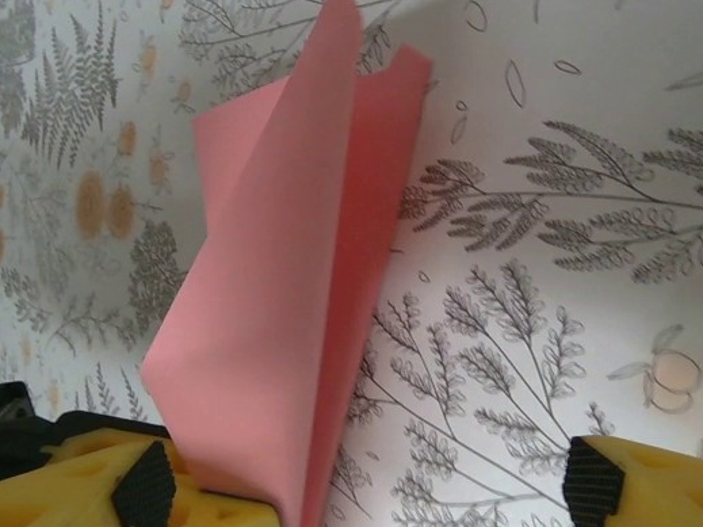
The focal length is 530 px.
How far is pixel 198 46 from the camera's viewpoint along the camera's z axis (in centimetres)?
24.0

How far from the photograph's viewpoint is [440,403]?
0.153 metres

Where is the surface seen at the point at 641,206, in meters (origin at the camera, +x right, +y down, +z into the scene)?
(0.066, -0.013, 0.118)

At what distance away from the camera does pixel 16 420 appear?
0.153 m

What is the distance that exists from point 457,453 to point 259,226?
85mm

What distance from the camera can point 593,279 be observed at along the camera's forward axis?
0.125 m

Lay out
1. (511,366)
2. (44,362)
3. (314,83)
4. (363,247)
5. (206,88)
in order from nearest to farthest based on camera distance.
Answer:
(314,83), (511,366), (363,247), (206,88), (44,362)

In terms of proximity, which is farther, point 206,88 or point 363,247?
point 206,88

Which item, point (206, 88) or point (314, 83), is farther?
point (206, 88)

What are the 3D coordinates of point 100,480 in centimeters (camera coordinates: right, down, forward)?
(-3.6, 3.1, 7.5)

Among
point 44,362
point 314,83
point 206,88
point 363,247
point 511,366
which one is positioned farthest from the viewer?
point 44,362

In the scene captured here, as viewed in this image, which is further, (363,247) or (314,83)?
(363,247)

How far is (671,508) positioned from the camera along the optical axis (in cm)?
6.4

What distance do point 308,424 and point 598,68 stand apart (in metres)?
0.116

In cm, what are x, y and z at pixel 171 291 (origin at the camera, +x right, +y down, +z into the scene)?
(-8.5, 1.3, 25.2)

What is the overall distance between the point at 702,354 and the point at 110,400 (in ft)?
0.930

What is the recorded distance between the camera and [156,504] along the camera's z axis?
8.9 centimetres

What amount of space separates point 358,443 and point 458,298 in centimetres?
6.1

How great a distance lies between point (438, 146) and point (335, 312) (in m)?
0.060

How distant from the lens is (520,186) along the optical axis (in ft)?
0.450

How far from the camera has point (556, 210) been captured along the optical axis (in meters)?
0.131

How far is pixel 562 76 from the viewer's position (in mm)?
130

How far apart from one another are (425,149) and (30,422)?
0.140m
